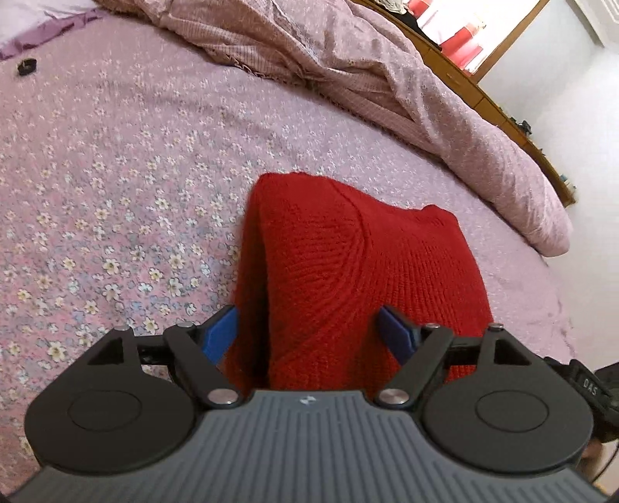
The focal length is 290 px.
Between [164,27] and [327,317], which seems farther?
[164,27]

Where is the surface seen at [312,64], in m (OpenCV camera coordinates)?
(0.006, -0.317, 0.447)

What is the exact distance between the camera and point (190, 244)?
199 millimetres

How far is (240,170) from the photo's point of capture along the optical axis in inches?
10.80

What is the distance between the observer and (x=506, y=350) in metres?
0.077

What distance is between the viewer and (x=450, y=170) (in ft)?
2.150

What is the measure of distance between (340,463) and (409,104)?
0.586m

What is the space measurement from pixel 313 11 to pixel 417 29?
2.017m

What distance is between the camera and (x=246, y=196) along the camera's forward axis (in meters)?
0.257

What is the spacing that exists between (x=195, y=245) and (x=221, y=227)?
0.028m

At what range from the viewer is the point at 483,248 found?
1.634ft

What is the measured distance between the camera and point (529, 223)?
692 mm

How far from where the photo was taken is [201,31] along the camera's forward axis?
0.380 meters

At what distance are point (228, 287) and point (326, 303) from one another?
3.25 inches

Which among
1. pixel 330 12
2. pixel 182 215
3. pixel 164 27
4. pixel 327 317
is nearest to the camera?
pixel 327 317

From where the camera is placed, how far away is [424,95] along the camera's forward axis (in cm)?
50.8

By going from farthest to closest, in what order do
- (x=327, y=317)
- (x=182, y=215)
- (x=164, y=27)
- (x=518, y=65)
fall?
(x=518, y=65) > (x=164, y=27) > (x=182, y=215) > (x=327, y=317)

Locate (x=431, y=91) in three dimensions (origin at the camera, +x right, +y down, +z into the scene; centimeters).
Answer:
(25.3, -31.5, 50.3)

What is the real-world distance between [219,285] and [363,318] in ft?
0.335

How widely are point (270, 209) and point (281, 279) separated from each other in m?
0.054

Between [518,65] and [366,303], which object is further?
[518,65]

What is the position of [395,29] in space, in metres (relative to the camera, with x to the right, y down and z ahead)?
(0.308, -0.764, 0.796)
